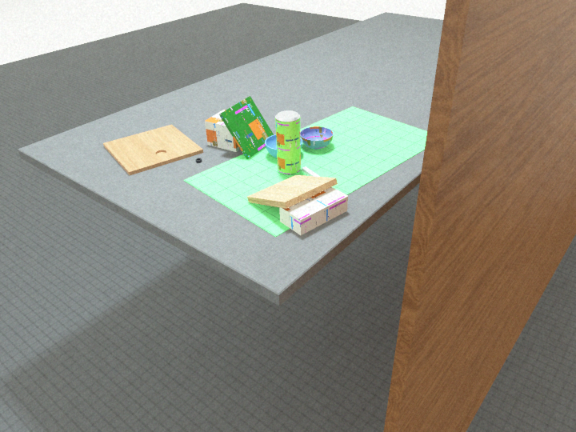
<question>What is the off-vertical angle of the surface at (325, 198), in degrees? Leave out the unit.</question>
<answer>90</answer>
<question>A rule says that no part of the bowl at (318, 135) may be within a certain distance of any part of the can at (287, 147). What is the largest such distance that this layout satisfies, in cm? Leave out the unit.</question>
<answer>6.7</answer>
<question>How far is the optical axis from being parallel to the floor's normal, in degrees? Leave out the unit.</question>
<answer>56</answer>
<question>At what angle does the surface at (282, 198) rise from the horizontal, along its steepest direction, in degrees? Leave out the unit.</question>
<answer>20</answer>
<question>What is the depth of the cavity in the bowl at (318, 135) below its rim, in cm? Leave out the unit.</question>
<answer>3.3</answer>
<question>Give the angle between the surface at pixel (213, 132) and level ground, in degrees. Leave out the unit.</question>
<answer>90</answer>
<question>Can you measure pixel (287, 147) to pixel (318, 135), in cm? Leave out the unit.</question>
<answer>19.9</answer>
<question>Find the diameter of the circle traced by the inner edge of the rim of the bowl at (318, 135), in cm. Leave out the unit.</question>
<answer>7.9</answer>
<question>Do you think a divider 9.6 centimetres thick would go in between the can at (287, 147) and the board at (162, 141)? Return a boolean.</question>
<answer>True</answer>
